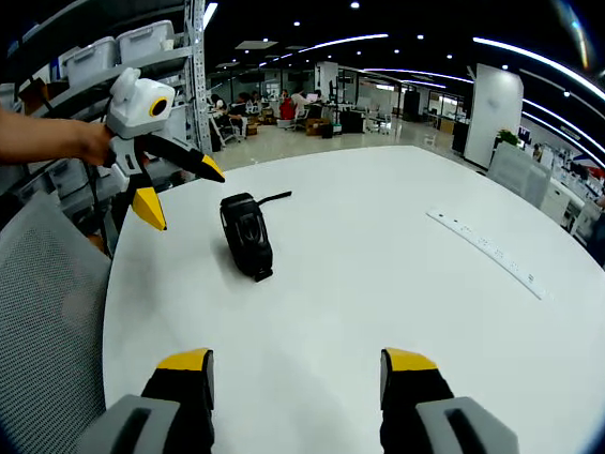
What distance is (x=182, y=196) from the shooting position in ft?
1.583

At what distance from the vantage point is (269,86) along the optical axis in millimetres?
5139

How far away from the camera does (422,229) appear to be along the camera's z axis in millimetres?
358

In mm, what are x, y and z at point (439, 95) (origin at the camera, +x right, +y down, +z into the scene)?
(3734, -3697, 4628)

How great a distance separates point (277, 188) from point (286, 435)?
1.460 feet

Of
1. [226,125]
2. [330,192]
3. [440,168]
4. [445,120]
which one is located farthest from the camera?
[445,120]

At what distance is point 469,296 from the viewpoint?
0.231 m

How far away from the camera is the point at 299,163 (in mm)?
644

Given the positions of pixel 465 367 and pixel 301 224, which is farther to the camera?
pixel 301 224

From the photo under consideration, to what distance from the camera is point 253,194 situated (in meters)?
0.471

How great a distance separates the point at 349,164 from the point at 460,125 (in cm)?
539.8

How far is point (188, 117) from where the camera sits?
999 mm

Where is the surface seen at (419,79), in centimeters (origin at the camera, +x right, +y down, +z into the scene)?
(327.2, -424.5, 479.7)

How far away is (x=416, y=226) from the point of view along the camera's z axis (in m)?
0.368

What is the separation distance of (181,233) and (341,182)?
362 millimetres

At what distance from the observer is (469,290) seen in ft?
0.782

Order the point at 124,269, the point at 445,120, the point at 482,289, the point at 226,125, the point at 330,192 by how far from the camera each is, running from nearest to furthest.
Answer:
the point at 482,289 < the point at 124,269 < the point at 330,192 < the point at 226,125 < the point at 445,120

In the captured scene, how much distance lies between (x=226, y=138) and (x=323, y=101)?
2438 mm

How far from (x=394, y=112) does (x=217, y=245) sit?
6.540 metres

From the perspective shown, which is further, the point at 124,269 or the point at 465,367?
the point at 124,269

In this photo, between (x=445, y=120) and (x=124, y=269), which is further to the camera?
(x=445, y=120)

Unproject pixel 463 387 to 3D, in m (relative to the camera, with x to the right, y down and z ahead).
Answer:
(0.158, 0.149, 0.135)

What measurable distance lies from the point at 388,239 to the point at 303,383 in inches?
9.76
